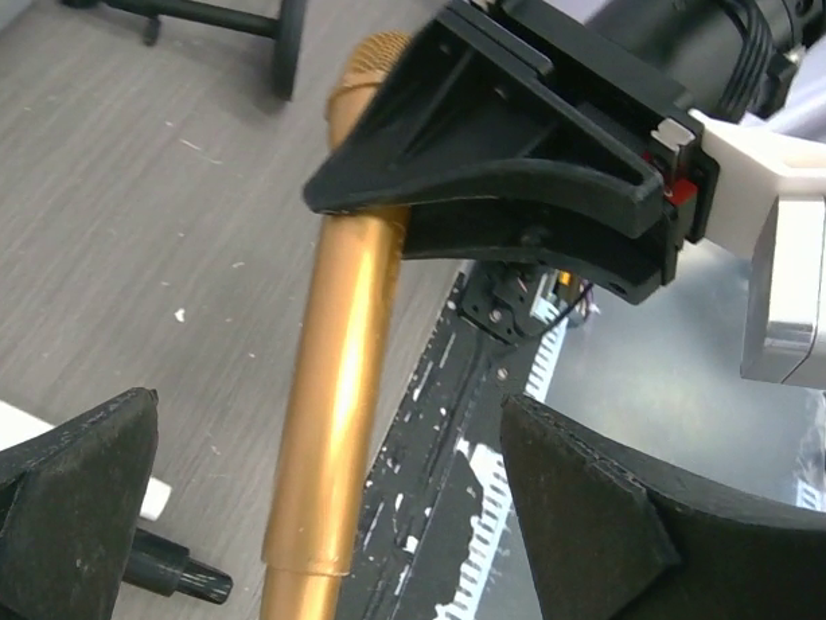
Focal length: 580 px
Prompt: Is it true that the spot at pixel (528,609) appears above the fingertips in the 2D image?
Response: No.

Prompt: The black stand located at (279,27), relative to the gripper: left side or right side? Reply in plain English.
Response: To reach the black stand located at (279,27), the hand has to go left.

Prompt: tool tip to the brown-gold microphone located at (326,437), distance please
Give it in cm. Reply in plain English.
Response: The brown-gold microphone located at (326,437) lies roughly 5.2 cm from the fingertips.

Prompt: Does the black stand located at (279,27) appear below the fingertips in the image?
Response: No.

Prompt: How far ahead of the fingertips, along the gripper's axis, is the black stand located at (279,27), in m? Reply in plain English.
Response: In the pointing direction, the distance still to close between the jaws and the black stand located at (279,27) is 0.399 m.

